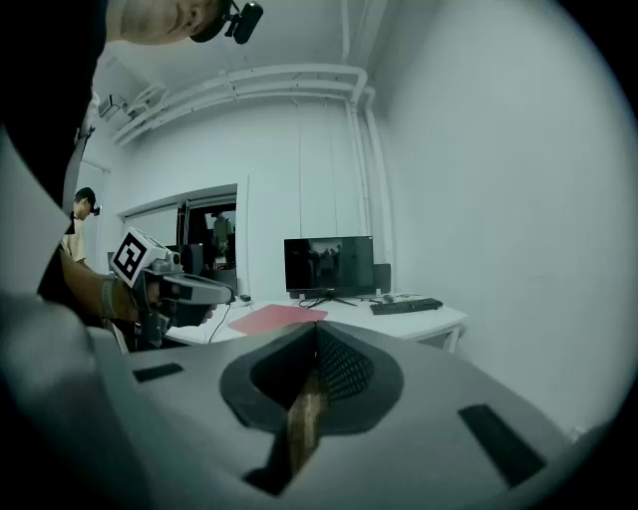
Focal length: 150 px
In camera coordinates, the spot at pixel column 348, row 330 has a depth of 9.3 cm.
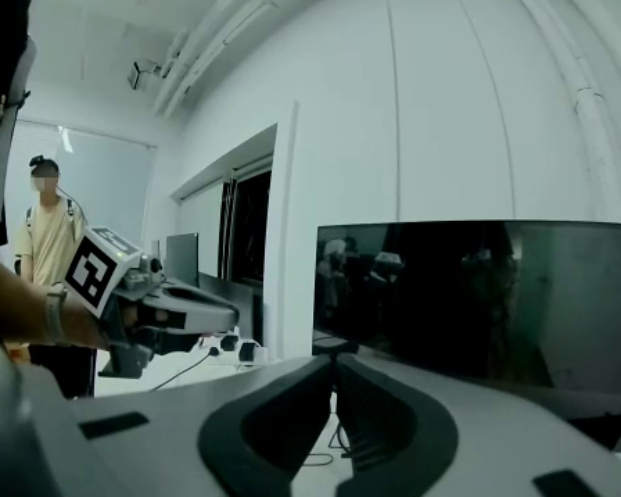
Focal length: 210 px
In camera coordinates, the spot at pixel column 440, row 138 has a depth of 48.0 cm.
